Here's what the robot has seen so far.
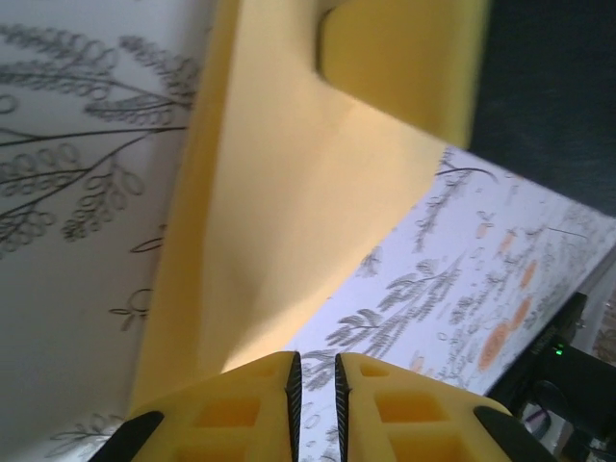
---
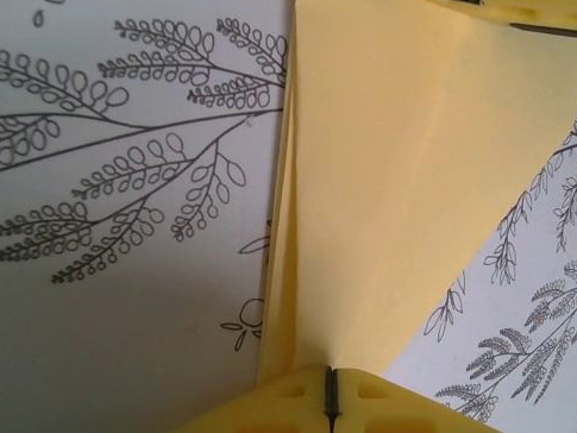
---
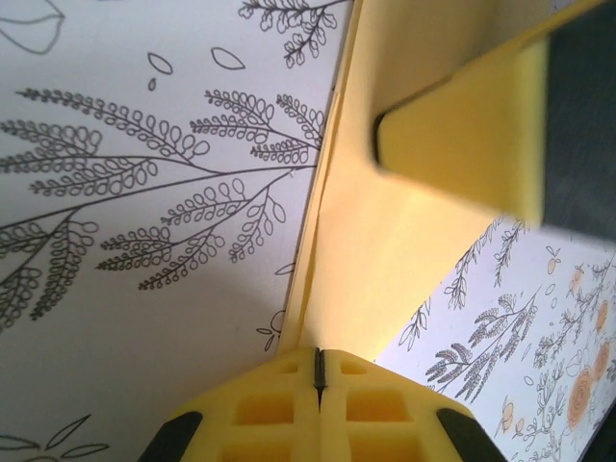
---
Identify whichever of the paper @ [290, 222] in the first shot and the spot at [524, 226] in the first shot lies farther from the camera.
spot at [524, 226] in the first shot
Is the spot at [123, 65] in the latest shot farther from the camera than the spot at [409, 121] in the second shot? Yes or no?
No.
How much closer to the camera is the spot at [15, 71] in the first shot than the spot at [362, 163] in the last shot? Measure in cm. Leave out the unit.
4.2
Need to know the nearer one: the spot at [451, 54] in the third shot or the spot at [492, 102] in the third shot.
spot at [492, 102] in the third shot
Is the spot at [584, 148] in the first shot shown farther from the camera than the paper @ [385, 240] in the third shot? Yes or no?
No.
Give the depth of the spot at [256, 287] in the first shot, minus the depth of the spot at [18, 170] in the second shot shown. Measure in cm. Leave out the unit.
3.5
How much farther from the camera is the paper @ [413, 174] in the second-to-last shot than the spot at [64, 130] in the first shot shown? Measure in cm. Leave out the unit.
4.1
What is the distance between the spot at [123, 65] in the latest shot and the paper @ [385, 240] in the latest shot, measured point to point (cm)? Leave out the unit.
7.6
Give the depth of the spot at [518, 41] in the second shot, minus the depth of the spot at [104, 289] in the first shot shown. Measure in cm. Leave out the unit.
4.1
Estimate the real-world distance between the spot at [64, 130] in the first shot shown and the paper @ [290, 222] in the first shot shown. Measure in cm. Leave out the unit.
5.5
